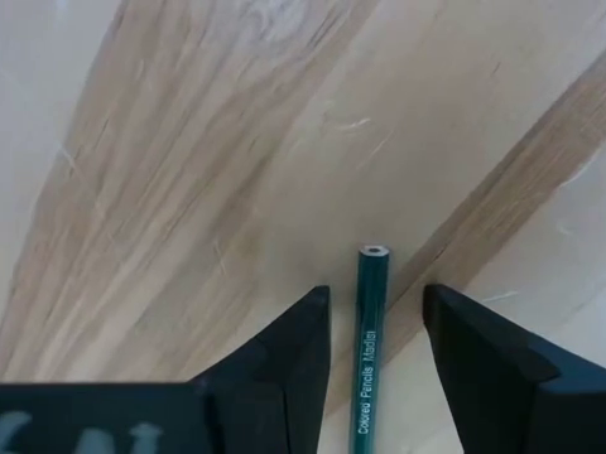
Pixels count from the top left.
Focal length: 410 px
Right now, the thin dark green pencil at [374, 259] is 1.6 centimetres from the gripper tips.
